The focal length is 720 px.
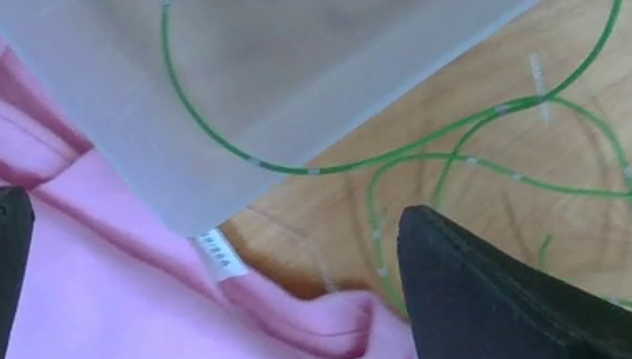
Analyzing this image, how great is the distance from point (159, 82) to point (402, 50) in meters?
0.077

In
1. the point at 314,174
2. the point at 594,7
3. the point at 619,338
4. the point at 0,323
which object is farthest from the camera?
the point at 314,174

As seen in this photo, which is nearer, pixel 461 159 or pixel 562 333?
pixel 562 333

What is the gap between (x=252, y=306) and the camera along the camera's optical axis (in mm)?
249

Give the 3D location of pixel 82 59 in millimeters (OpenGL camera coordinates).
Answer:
(-71, 36, -211)

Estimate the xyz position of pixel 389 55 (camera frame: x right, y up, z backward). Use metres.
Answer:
(0.022, 0.038, -0.225)

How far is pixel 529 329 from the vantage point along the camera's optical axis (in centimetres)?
9.3

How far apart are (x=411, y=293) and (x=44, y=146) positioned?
0.443ft

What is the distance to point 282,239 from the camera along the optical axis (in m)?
0.250

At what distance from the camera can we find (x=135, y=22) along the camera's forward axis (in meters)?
0.218

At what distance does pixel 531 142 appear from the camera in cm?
23.6

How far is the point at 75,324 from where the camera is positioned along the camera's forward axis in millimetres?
232

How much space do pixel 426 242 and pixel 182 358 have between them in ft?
0.417

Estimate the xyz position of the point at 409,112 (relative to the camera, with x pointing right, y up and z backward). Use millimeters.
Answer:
(29, 21, -232)

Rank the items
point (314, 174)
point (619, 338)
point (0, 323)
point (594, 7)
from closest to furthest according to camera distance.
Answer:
point (619, 338)
point (0, 323)
point (594, 7)
point (314, 174)

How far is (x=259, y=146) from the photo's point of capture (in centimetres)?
23.7

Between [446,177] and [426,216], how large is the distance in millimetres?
106

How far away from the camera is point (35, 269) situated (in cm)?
22.1

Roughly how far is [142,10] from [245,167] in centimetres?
6.1

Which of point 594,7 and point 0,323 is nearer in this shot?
point 0,323

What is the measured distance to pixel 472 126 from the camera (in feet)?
0.768

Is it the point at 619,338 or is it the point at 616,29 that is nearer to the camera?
the point at 619,338
